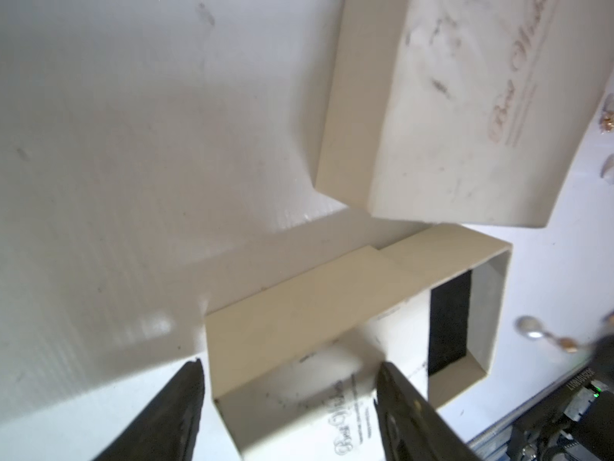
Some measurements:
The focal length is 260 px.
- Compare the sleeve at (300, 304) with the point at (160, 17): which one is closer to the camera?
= point at (160, 17)
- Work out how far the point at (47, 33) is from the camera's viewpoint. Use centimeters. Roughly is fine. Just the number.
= 6
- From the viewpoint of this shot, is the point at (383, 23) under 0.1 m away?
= yes
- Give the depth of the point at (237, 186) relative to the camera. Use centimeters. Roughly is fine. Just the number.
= 9
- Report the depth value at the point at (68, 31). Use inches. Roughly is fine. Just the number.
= 2
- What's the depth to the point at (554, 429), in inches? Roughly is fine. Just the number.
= 12
